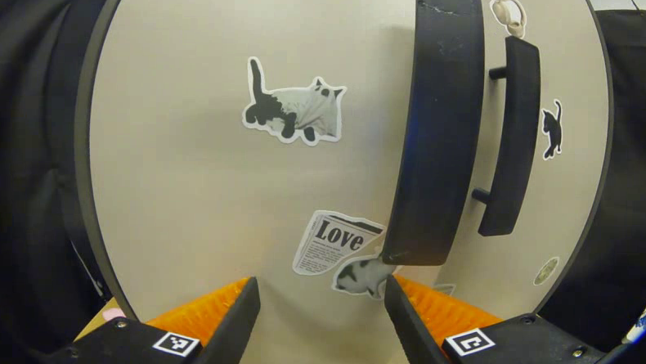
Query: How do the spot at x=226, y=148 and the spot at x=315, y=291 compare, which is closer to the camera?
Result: spot at x=226, y=148
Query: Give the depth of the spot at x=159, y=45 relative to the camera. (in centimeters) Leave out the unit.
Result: 11.5
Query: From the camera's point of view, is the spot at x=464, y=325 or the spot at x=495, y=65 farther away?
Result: spot at x=495, y=65
